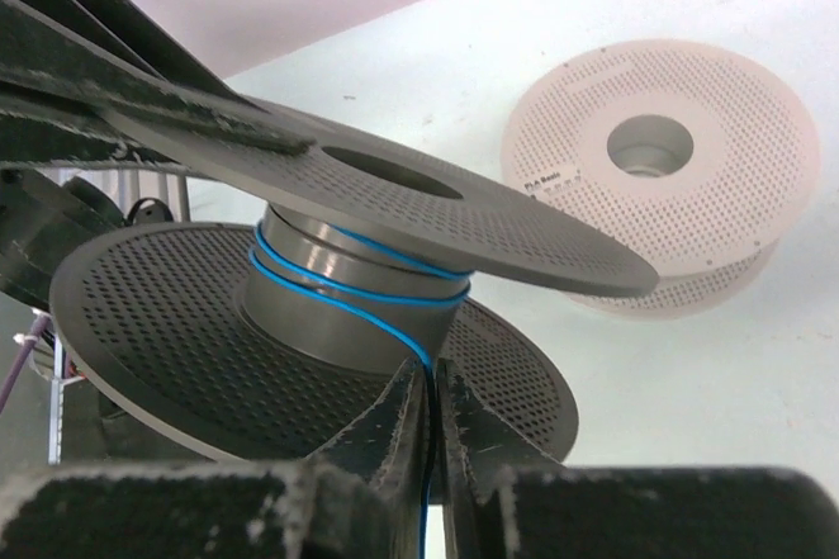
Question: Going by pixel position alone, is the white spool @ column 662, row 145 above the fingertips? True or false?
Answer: true

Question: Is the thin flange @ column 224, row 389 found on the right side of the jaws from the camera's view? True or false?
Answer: false

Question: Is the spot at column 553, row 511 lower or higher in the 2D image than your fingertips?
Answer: lower

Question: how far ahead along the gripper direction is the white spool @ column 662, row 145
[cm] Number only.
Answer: 24.6

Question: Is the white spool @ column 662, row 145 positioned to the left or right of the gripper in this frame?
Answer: right

